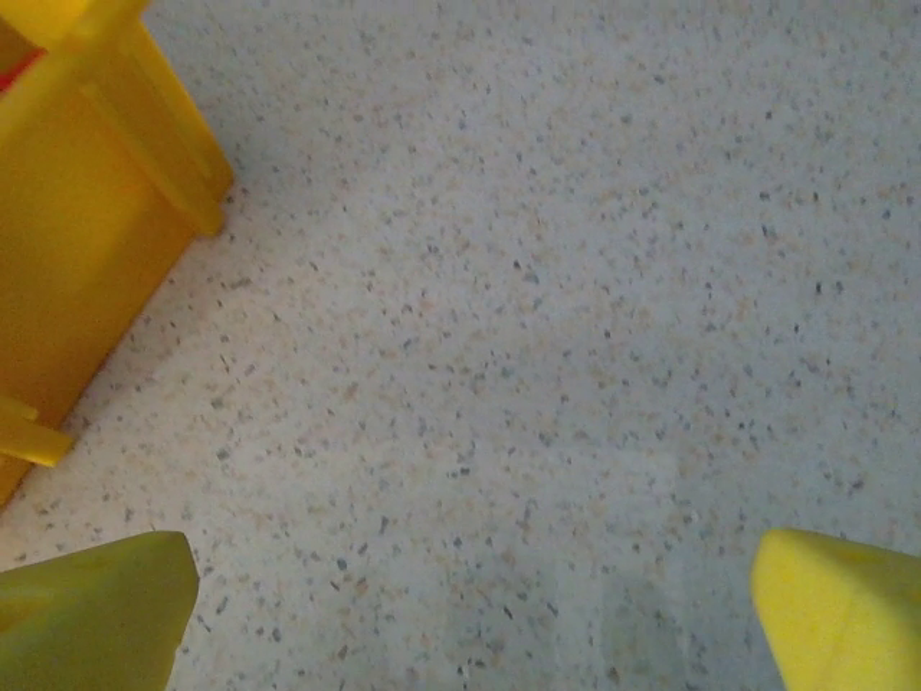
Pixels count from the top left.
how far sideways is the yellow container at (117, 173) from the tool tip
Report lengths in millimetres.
101 millimetres to the left
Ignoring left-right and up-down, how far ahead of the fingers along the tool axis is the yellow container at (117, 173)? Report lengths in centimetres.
about 9.7 centimetres
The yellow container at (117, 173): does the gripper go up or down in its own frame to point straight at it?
up
